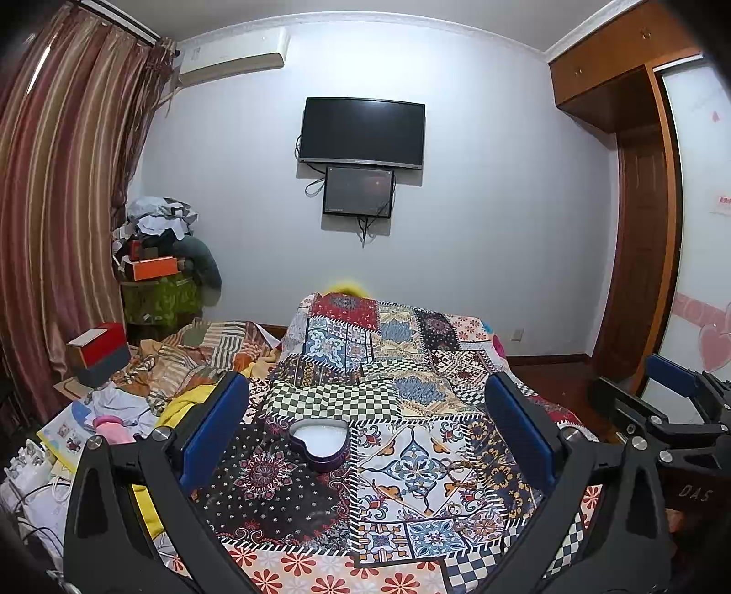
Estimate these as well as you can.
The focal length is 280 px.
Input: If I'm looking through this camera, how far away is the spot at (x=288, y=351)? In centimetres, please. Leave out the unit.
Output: 80.1
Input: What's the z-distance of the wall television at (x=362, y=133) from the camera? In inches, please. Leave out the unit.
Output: 57.1
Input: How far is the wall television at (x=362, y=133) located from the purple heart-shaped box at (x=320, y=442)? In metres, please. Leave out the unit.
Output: 1.580
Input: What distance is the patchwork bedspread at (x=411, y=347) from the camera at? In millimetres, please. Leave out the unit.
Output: 885
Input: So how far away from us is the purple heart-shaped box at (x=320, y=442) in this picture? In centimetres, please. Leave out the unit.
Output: 39.3
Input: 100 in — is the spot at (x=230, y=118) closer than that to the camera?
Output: Yes.
